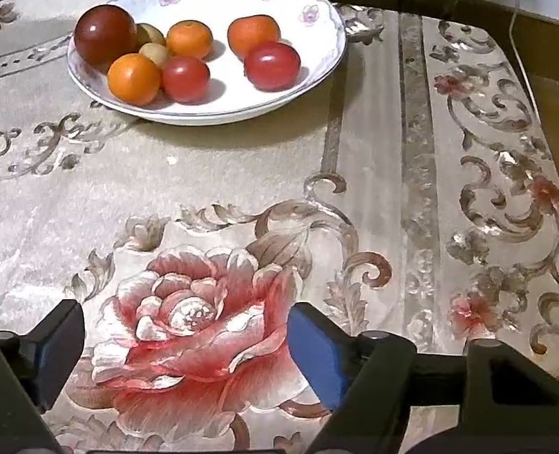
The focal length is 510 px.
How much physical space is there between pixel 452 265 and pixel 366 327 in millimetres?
56

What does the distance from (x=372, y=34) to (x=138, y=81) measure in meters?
0.18

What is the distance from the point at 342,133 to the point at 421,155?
49 mm

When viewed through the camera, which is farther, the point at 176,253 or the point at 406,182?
the point at 406,182

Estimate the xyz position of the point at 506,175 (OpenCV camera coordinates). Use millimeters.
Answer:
(134, -27, 278)

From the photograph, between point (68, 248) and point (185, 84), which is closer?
point (68, 248)

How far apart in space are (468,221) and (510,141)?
0.08 metres

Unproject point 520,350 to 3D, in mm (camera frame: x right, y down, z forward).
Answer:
(111, 57, 211)

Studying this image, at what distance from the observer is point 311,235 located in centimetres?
25.0

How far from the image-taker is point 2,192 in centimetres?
25.9

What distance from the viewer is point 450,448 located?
0.06m

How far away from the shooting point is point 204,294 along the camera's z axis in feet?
0.75

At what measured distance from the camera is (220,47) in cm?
33.6

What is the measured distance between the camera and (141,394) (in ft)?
0.65

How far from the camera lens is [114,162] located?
10.91 inches

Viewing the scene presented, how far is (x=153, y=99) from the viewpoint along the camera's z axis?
0.30 metres

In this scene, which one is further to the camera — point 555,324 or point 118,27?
point 118,27

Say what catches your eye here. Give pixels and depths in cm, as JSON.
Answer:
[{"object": "white flowered plate", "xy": [314, 14], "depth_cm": 33.0}, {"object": "floral cloth", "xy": [20, 211], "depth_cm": 25.2}, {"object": "large dark red plum", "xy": [106, 35], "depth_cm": 28.0}]
